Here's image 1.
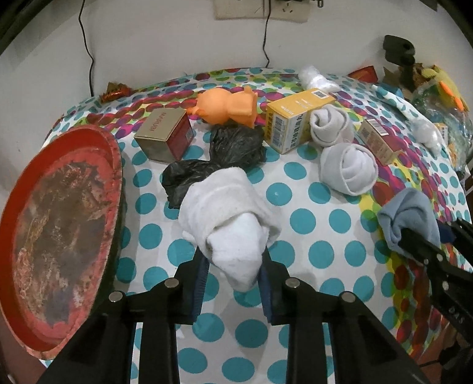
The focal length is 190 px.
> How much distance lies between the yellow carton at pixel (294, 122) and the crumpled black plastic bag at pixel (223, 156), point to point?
Approx. 2.9 inches.
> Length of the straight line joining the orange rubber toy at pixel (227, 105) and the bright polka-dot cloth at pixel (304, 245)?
Approx. 6.3 inches.
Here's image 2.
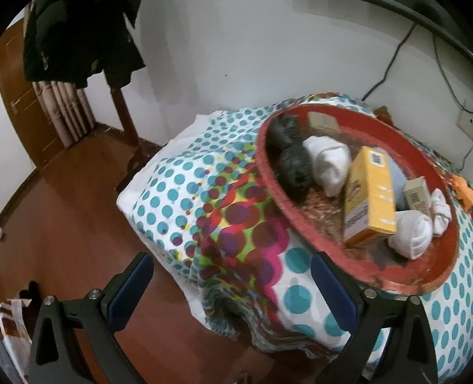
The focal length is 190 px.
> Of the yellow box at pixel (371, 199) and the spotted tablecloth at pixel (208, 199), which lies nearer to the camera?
The yellow box.
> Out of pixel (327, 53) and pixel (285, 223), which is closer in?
Pixel (285, 223).
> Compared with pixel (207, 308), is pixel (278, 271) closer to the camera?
Yes.
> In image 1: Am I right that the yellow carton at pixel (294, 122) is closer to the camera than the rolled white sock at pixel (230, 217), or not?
No.
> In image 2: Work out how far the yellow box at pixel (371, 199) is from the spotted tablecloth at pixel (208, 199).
Approx. 11.3 inches.
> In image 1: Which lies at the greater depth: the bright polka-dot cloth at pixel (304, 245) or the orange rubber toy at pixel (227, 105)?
The orange rubber toy.
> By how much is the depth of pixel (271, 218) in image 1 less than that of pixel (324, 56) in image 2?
9.8 inches.
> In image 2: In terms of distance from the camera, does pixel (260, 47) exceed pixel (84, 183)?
No.
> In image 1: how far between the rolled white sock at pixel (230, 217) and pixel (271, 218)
Approx. 1.0 inches.
